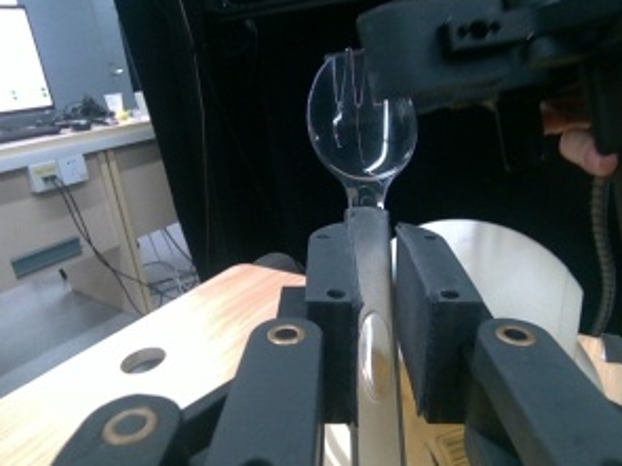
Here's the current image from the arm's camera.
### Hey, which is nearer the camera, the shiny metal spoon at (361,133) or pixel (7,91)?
The shiny metal spoon at (361,133)

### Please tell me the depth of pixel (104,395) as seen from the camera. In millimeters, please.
About 471 millimeters

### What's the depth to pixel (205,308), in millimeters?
About 619 millimeters

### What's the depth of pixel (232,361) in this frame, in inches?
About 19.8 inches

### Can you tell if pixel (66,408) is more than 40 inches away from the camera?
No

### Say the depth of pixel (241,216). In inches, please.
About 64.6 inches

